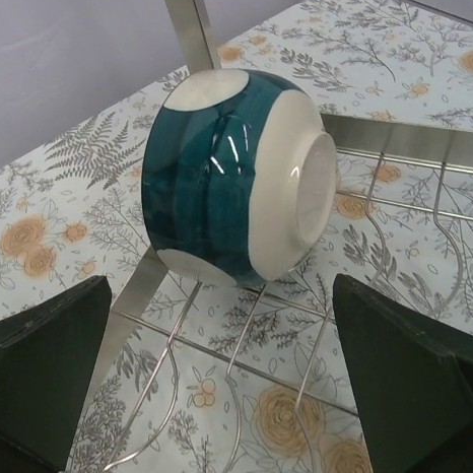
What forward distance along the tool axis separates the fingertips from the teal bowl at x=240, y=163 in mm? A rough figure will do.
roughly 42 mm
If the jaws kept going straight ahead, would they pass within 40 mm of the teal bowl at x=240, y=163?
yes
